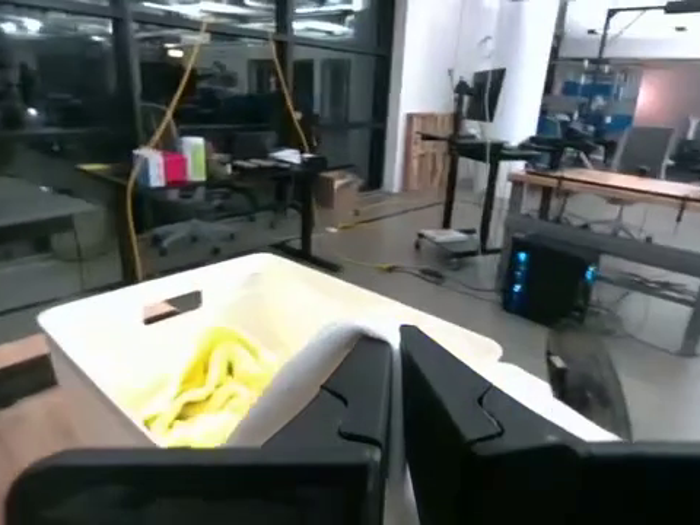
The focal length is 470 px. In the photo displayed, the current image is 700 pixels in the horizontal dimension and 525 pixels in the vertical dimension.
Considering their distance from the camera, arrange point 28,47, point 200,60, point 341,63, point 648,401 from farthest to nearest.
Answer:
1. point 341,63
2. point 200,60
3. point 28,47
4. point 648,401

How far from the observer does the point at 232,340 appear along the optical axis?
0.523 metres

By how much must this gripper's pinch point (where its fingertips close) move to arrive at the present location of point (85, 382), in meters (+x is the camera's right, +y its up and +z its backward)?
(-0.231, -0.081, -0.279)

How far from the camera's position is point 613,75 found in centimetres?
395.9

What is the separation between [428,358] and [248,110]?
4.502m

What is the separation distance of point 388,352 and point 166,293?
1.737ft

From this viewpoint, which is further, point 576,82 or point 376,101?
point 376,101

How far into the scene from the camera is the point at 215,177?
2595mm

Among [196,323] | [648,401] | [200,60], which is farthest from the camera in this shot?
[200,60]

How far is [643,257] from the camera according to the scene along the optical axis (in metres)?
2.616

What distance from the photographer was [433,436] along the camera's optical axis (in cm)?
7.1

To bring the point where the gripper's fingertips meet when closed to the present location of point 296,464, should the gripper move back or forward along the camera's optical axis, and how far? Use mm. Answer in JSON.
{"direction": "back", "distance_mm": 75}

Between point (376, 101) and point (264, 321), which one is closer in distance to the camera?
point (264, 321)

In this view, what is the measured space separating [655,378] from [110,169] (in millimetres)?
3016

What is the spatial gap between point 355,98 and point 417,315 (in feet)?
15.995

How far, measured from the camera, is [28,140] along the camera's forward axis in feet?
10.774

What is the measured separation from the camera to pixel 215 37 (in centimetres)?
393.8

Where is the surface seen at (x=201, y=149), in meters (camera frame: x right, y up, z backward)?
(-0.779, 0.595, -2.473)

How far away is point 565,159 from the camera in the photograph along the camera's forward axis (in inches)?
124.30

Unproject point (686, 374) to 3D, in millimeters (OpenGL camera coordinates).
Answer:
(1694, -563, -2341)

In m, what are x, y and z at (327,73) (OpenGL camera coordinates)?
(-0.229, 1.911, -4.751)

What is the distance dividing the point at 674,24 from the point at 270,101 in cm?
342.4

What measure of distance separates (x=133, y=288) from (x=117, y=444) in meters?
0.203

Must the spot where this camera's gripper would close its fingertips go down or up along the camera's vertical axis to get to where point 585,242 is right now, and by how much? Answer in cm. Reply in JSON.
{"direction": "up", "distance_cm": 13.4}

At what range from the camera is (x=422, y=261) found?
366.2 centimetres

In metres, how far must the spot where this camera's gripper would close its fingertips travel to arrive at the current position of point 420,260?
3.626

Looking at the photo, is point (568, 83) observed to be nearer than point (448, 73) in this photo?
Yes
